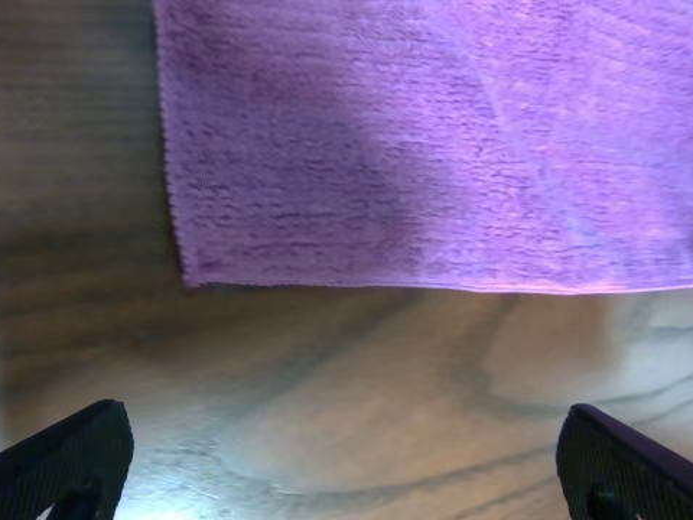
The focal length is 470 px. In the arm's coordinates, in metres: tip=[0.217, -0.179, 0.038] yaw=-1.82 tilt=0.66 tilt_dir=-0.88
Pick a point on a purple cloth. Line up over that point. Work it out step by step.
Purple cloth: pixel (475, 145)
Going straight down, the gripper lands at: (265, 380)
Offset right in the image ≈ 0.073 m
Offset up in the image ≈ 0.079 m
Image right, in the arm's axes = (cos(yaw), sin(yaw)) = (cos(-1.82), sin(-1.82)) = (-0.247, -0.969)
Image up, in the arm's axes = (-sin(yaw), cos(yaw)) = (0.969, -0.247)
Move = offset right × image right + offset up × image up = 0.073 × (-0.247, -0.969) + 0.079 × (0.969, -0.247) = (0.059, -0.090) m
Goal = tip + move = (0.217, -0.179) + (0.059, -0.090) = (0.276, -0.269) m
Length of the move = √(0.059² + (-0.090)²) = 0.108 m
Lined up before moving (within 0.02 m)? 0.108 ≥ 0.02, so no
